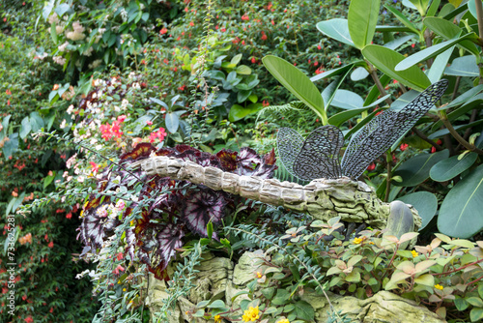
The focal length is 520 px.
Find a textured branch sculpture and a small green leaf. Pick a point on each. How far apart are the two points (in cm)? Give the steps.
Textured branch sculpture: at (286, 192), depth: about 147.0 cm
Small green leaf: at (430, 52), depth: about 156.9 cm
Difference across the image: about 61.4 cm
Depth difference = 156.9 - 147.0 = 9.9 cm
Total distance = sqrt(difference across the image^2 + depth difference^2) = sqrt(61.4^2 + 9.9^2) = 62.2 cm
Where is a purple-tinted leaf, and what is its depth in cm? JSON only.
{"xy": [203, 210], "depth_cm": 170.1}
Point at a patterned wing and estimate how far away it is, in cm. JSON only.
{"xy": [387, 131], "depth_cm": 143.3}
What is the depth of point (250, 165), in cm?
184.3
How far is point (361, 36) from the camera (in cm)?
177.3
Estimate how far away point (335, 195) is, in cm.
146.1
